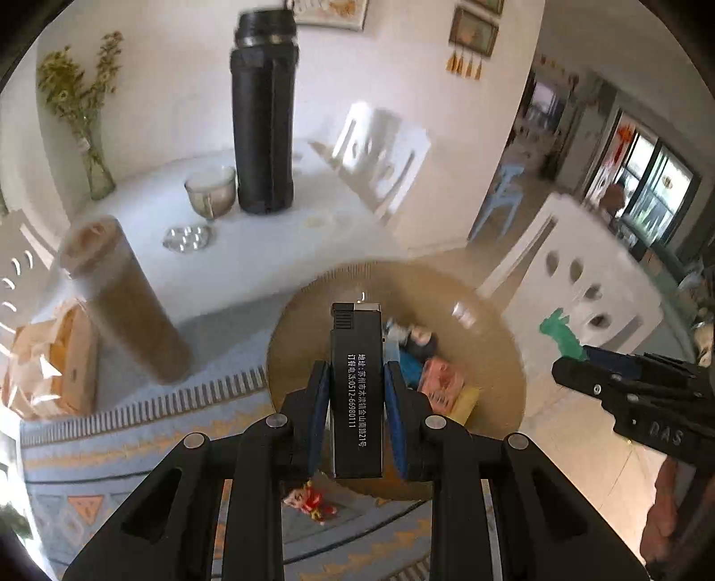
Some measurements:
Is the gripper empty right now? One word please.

No

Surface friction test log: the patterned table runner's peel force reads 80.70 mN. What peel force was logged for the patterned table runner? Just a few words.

80.70 mN

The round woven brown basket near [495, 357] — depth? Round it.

29 cm

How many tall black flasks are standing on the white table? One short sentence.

There is one tall black flask on the table.

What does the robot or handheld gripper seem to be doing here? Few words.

Moving a lighter over a round basket

